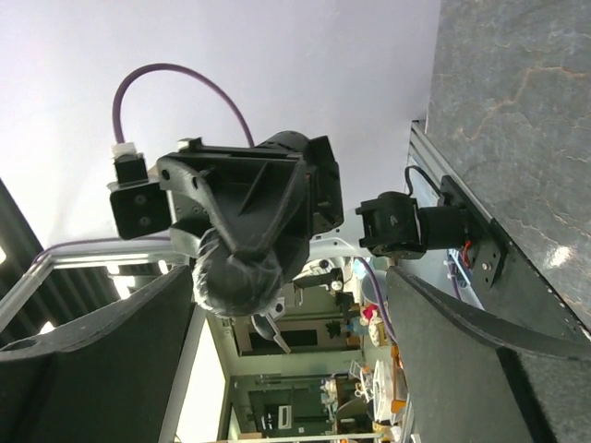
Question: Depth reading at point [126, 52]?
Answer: Approximately 0.665 m.

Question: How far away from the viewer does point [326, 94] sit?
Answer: About 0.713 m.

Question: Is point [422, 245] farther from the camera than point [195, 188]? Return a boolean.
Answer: true

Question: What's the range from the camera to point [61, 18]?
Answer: It's about 0.633 m away.

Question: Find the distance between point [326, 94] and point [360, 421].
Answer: ~4.484 m

